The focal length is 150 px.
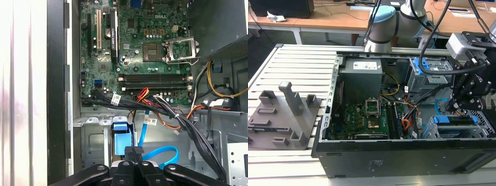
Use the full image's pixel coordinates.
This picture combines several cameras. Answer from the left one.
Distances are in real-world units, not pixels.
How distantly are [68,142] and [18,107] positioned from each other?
0.777ft

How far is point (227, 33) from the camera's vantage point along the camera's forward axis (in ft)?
0.804

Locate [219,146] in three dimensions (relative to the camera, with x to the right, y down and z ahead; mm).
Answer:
(164, 88, 258)

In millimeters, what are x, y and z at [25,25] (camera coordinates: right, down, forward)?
(-225, -160, 349)

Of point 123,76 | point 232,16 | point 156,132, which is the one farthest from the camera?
point 156,132

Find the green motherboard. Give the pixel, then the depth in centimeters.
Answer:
(127, 46), 34.3 centimeters

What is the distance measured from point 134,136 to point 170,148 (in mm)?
67

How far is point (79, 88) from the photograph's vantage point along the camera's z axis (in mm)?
319

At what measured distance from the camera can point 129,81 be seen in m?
0.328

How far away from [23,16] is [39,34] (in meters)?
0.056

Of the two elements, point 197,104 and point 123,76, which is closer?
point 123,76

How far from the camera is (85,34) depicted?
13.29 inches

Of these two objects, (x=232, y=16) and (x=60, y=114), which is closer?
(x=60, y=114)

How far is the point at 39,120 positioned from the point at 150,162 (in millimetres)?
303

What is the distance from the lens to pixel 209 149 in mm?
241

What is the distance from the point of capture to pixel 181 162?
1.150ft

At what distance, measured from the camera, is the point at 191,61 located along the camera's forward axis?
1.085 feet

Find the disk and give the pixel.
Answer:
(122, 140)

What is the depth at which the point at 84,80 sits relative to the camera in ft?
1.076
